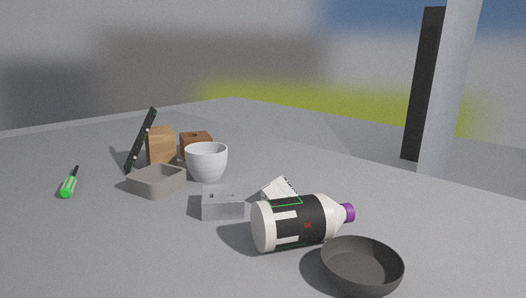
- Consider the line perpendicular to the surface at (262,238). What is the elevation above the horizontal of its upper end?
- ~0 degrees
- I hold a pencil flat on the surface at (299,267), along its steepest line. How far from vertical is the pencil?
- ~90 degrees
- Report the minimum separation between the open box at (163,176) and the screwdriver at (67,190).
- ~9.1 cm
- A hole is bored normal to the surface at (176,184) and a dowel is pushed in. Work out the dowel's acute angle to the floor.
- ~0 degrees
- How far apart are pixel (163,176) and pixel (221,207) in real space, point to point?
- ~21.1 cm
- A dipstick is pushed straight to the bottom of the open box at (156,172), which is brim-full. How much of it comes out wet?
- ~2.4 cm
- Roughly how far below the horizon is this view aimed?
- ~18 degrees
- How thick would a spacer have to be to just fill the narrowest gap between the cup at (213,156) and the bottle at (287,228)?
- ~19.5 cm
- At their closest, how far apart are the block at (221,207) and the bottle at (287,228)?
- ~4.9 cm
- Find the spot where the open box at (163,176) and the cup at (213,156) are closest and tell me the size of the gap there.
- ~0.8 cm
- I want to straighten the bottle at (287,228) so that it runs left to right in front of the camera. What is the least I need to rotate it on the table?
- ~19 degrees
